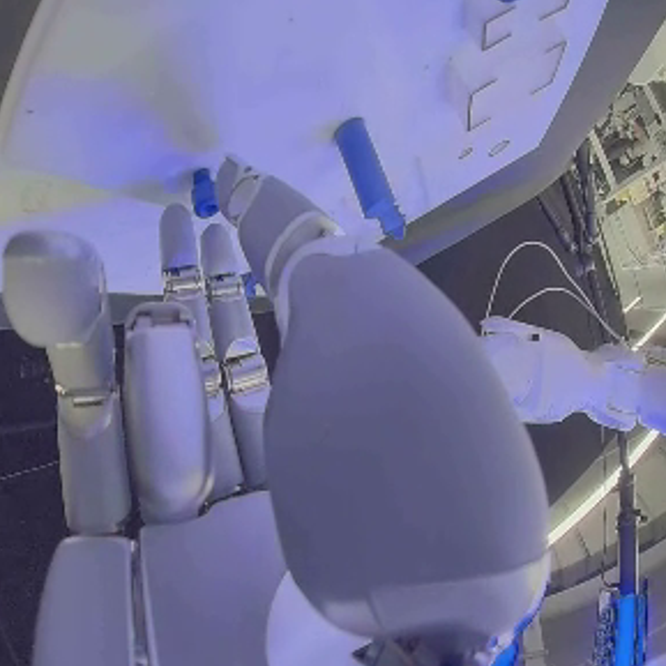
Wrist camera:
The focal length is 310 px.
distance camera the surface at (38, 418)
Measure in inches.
Roughly 18.4 inches from the viewpoint.
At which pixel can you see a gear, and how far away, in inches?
No gear in view, so I can't say.
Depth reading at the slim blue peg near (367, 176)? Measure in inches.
Somewhere near 5.3 inches.
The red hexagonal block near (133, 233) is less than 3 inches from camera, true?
No red hexagonal block in view, so I can't say.
